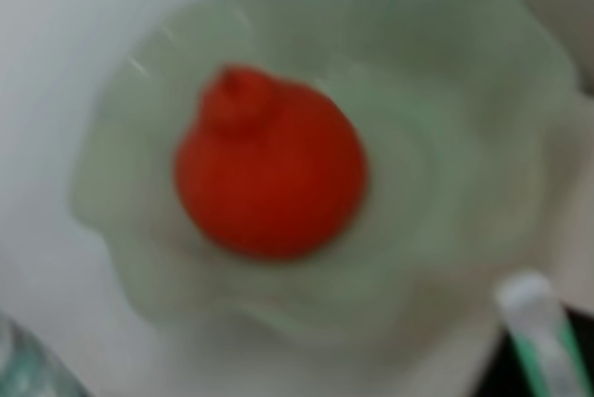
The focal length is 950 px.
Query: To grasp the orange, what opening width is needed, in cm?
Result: Around 7.9 centimetres across.
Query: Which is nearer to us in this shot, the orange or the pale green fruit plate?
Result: The orange is closer.
